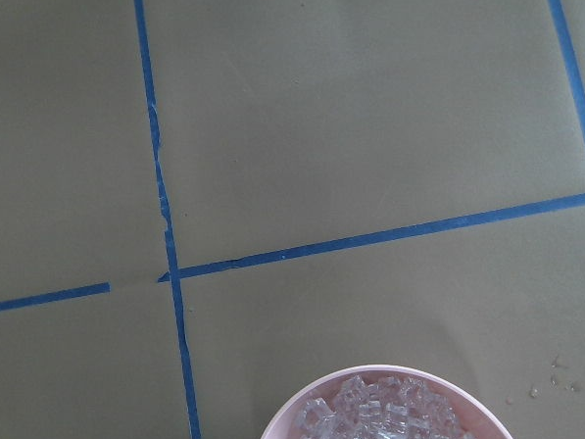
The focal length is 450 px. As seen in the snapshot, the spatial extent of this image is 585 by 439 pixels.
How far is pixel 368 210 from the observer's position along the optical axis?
1.415ft

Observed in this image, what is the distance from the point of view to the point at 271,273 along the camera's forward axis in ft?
1.452

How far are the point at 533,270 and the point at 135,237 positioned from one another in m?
0.384

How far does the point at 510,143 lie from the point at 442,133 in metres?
0.060

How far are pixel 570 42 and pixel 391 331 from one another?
0.310m

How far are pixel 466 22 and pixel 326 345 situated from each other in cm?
33.4

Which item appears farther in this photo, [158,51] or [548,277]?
[158,51]

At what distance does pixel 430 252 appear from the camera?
41.8 centimetres

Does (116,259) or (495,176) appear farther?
(116,259)

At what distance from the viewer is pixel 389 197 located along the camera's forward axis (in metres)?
0.429

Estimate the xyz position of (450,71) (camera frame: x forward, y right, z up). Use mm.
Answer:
(429, 149, 140)

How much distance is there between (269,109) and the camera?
1.502 ft

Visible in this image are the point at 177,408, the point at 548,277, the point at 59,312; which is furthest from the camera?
the point at 59,312

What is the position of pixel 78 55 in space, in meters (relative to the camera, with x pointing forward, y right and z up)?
(0.504, -0.237, 0.182)

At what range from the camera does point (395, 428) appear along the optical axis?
370mm

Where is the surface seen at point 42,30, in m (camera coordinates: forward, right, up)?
(0.515, -0.284, 0.215)

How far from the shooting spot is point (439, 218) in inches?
16.51

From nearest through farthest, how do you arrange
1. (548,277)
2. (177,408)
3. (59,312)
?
(548,277)
(177,408)
(59,312)

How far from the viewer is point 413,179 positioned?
0.427 meters

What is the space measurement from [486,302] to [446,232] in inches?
2.79

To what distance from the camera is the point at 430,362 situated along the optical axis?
40.8 cm

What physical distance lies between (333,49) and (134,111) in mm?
219
